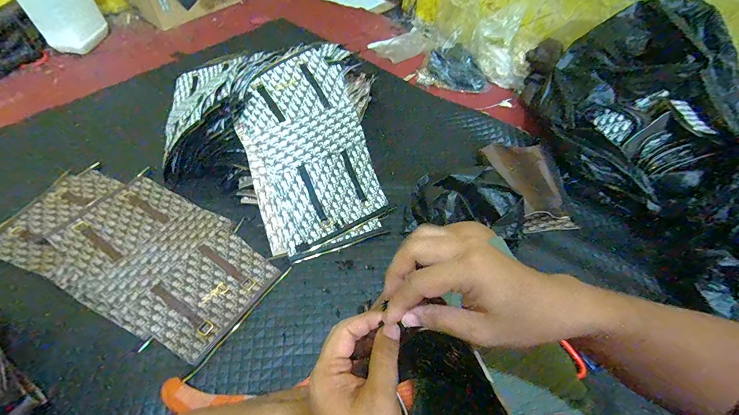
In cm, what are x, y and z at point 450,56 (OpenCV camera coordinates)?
(27.9, -52.0, 112.4)

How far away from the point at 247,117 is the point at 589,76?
87.6cm

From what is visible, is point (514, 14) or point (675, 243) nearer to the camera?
point (675, 243)

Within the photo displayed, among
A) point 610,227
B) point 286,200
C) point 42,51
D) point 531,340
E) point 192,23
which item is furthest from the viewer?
point 192,23

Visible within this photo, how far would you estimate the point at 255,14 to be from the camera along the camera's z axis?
1485 mm

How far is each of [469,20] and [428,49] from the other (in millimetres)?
159

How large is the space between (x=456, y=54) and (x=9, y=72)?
1464mm

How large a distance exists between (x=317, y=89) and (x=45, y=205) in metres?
0.648

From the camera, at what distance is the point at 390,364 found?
251mm

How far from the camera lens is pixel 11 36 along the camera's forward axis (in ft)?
3.429

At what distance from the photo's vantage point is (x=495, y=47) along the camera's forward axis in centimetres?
116.6

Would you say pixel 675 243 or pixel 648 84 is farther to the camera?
pixel 648 84

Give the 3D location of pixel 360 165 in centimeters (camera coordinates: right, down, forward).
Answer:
(-2.0, -9.8, 76.7)

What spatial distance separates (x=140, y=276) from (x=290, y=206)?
0.304m

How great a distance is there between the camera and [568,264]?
0.784 m

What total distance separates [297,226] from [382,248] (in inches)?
7.50

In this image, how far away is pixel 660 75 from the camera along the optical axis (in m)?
0.776

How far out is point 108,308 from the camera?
1.904 feet

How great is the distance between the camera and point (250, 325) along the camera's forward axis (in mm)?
601

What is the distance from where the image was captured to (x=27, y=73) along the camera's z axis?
1.077 metres

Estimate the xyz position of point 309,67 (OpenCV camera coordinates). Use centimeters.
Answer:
(-14.0, -32.3, 75.4)

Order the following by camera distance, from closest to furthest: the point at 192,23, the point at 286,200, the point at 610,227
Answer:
1. the point at 286,200
2. the point at 610,227
3. the point at 192,23

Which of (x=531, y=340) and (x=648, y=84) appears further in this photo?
(x=648, y=84)
